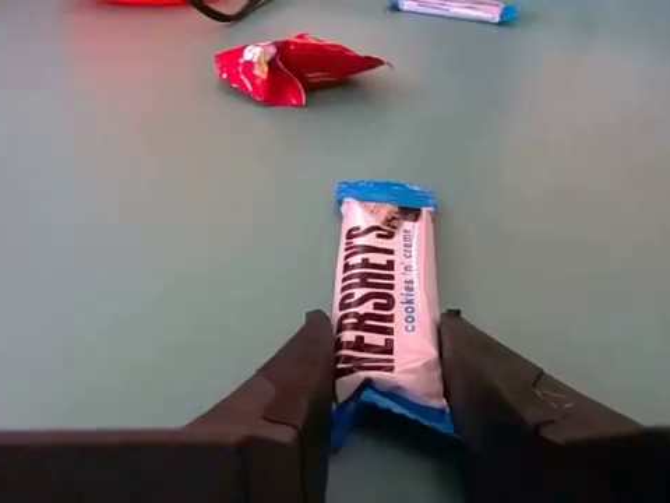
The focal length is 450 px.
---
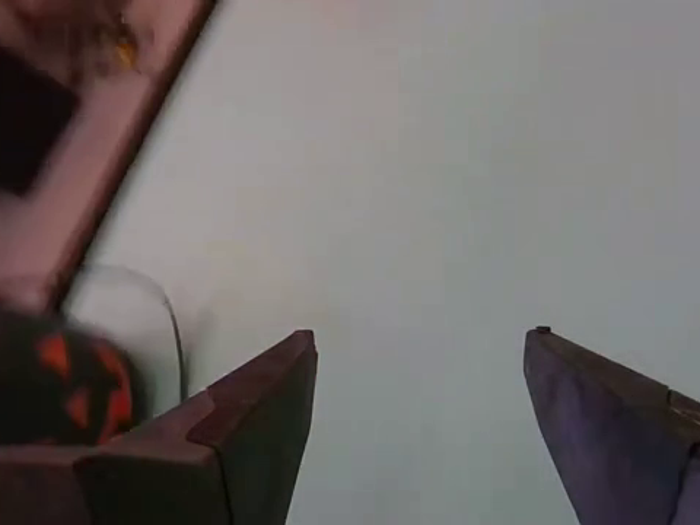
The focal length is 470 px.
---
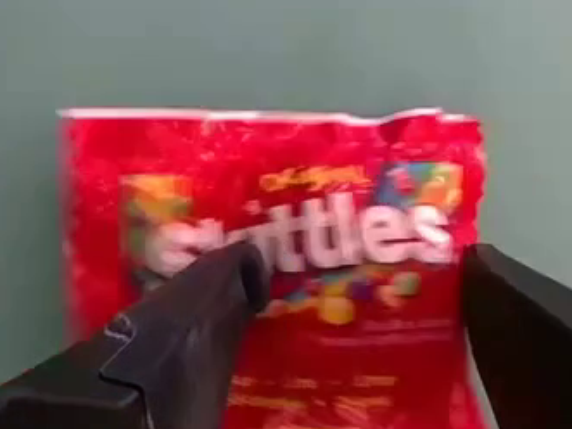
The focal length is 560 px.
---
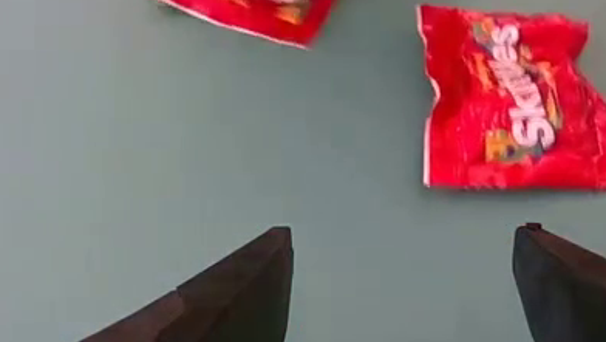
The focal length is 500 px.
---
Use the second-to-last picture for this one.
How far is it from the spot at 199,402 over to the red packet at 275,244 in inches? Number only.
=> 1.1
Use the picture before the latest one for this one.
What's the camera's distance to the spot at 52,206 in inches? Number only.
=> 3.8
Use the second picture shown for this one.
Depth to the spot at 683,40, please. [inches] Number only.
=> 10.9
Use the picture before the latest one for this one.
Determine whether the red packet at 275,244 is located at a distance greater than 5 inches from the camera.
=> No
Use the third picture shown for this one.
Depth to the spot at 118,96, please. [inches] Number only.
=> 3.9
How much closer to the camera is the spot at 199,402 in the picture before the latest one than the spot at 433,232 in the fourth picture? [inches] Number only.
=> 3.1
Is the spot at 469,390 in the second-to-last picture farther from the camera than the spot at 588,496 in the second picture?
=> Yes
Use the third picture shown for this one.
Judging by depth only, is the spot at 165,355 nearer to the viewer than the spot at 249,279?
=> Yes
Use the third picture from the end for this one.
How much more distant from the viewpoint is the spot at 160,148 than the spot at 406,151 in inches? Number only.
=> 6.4
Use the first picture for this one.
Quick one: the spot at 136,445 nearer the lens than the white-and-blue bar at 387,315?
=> Yes
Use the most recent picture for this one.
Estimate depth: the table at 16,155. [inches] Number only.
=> 7.4
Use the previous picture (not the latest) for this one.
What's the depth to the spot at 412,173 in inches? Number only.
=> 3.7
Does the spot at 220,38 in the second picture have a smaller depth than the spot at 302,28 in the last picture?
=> No
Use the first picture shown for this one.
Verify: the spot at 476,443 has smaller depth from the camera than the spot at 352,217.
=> Yes
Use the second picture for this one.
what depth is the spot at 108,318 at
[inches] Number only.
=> 17.7
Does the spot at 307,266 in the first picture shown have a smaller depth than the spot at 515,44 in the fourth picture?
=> Yes
